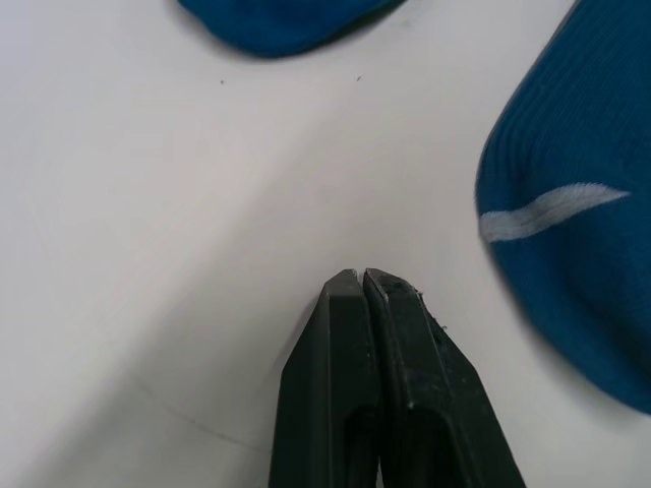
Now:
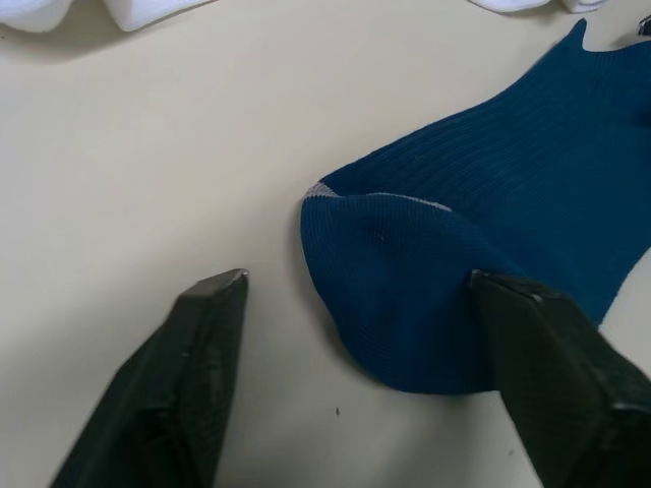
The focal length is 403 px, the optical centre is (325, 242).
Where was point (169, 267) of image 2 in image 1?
[88, 54]
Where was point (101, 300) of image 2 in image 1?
[45, 82]
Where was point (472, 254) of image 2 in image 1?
out of view
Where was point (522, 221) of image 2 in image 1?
out of view
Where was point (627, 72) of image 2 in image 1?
out of view
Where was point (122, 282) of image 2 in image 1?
[57, 69]
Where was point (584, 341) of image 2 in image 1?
on the gripper
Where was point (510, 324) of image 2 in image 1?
on the gripper
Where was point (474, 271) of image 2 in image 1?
out of view
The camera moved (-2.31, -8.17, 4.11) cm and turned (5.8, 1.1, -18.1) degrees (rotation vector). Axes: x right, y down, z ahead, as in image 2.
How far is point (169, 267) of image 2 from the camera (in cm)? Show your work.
Match in image 1: (88, 54)
Lens distortion: small
With the camera's turn undone = (88, 54) rotated by (-5.8, -1.1, 18.1) degrees = (151, 38)
Disparity in y = 38 - 267 = -229 px
Pixels from centre = 38 - 242 = -204 px
Depth = (focal length × move down - pixels from centre × move ahead) / disparity = (403 × (-8.17) - (-204) × 4.11) / (-229) = (-3292.51 - (-838.44)) / (-229) = -2454.07 / (-229) = 10.7 cm
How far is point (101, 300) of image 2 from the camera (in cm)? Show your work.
Match in image 1: (45, 82)
Lens distortion: small
With the camera's turn undone = (45, 82) rotated by (-5.8, -1.1, 18.1) degrees = (102, 49)
Disparity in y = 49 - 300 = -251 px
Pixels from centre = 49 - 242 = -193 px
Depth = (focal length × move down - pixels from centre × move ahead) / disparity = (403 × (-8.17) - (-193) × 4.11) / (-251) = (-3292.51 - (-793.23)) / (-251) = -2499.28 / (-251) = 10.0 cm
